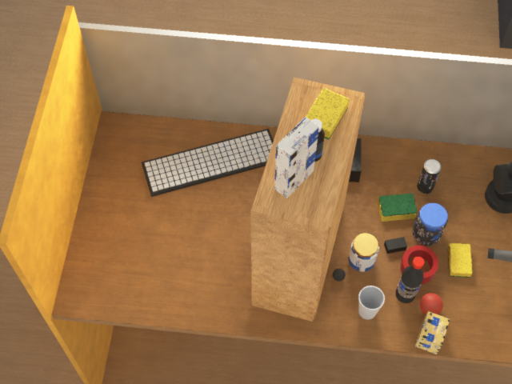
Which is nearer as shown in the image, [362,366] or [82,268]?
[82,268]

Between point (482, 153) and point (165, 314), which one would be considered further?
point (482, 153)

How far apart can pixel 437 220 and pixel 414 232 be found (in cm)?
10.6

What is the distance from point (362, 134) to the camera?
2.76 meters

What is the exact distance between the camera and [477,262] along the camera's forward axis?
99.59 inches

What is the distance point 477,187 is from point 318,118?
85.9cm

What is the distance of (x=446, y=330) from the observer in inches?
91.88

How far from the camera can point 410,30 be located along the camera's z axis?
4.09 metres

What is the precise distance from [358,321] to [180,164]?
0.76m

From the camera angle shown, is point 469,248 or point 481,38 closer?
point 469,248

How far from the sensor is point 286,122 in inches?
81.27

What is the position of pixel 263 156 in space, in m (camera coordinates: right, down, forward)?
(0.025, -0.115, 2.696)

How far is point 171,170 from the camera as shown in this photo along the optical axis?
267.1 cm

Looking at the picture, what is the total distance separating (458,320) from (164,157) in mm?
1050

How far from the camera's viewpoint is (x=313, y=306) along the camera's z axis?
7.667ft

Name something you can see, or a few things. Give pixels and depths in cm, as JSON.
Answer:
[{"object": "jar", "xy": [430, 224], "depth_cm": 245.3}, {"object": "sponge", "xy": [397, 207], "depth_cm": 257.6}]

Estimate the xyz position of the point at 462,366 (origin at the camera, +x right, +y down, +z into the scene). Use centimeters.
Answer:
(80.7, 68.2, 325.6)

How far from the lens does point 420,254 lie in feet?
8.28
